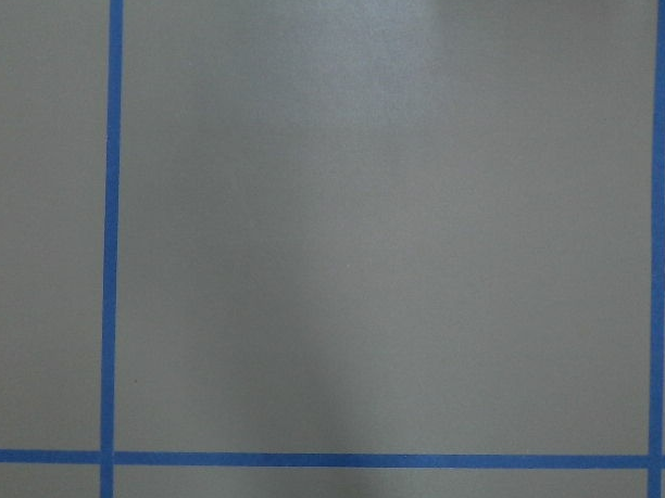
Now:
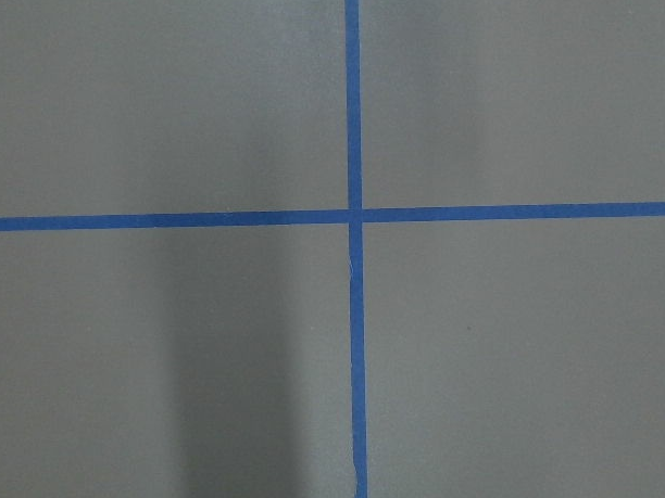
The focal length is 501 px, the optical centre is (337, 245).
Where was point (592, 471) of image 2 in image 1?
out of view
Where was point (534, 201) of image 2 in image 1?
out of view
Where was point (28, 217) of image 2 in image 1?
[291, 450]
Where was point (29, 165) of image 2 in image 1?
[295, 397]
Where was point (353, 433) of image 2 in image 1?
out of view
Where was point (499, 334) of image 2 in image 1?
out of view
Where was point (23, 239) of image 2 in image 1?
[284, 473]
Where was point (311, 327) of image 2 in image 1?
out of view
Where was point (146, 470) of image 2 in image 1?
out of view
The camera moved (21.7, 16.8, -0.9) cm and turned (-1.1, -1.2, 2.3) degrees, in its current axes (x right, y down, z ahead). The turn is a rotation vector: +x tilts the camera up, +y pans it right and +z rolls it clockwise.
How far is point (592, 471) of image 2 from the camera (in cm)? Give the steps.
In image 1: out of view, so can't triangulate
Depth: about 38.8 cm
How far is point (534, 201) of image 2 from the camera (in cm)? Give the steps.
In image 1: out of view, so can't triangulate
Depth: about 38.1 cm
